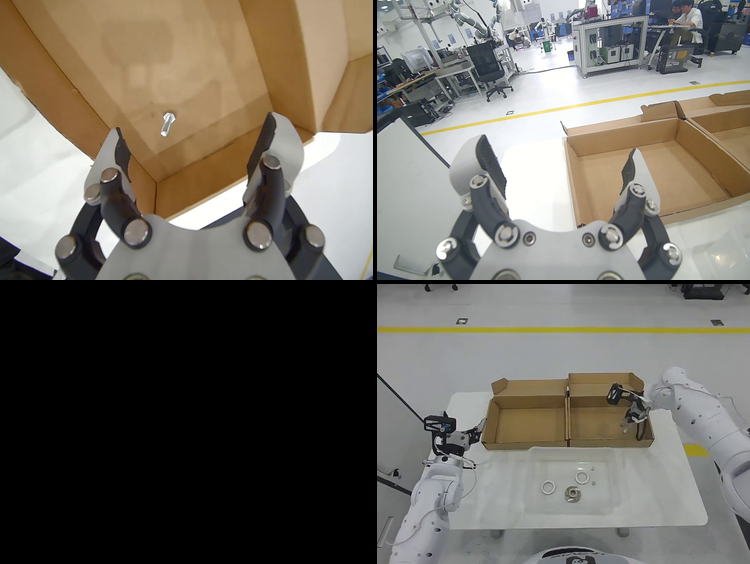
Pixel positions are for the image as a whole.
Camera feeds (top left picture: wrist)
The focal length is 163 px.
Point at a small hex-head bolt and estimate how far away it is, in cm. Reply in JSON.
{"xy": [167, 124], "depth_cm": 20.2}
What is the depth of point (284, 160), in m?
0.087
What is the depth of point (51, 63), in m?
0.155
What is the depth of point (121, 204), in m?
0.070
